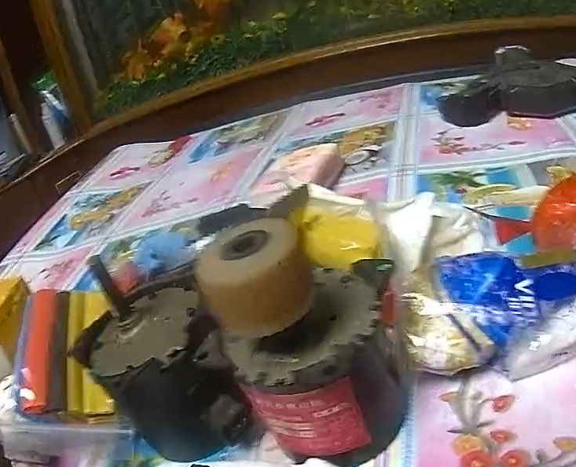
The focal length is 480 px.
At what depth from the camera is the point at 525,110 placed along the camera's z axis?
40.1cm

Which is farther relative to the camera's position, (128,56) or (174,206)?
(128,56)

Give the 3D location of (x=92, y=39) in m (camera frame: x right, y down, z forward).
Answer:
(-0.672, -0.649, 1.433)

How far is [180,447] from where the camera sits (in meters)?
0.177

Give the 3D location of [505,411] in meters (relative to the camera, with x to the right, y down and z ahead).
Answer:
(0.072, 0.059, 0.144)

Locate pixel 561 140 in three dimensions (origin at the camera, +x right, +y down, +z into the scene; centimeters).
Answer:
(19.8, -7.9, 32.4)

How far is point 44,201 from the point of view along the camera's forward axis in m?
1.536

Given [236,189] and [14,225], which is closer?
[236,189]

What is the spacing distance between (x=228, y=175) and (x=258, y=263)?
1.090 feet

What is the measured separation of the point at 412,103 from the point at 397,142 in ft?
0.388

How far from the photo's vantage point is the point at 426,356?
6.45 inches

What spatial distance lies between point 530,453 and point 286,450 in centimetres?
8.1

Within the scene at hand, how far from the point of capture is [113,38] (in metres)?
1.415

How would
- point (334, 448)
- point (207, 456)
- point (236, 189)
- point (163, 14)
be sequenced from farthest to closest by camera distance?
1. point (163, 14)
2. point (236, 189)
3. point (207, 456)
4. point (334, 448)

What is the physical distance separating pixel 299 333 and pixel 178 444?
0.077m

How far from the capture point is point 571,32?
1028 millimetres

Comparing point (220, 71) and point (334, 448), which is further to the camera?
point (220, 71)

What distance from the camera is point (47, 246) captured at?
49.1 cm

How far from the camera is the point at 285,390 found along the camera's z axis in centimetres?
13.5

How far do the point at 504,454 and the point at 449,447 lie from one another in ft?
0.060

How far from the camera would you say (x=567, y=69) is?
1.294ft

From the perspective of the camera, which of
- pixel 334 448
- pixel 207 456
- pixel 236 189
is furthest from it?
pixel 236 189

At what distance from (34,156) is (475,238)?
1.720 m
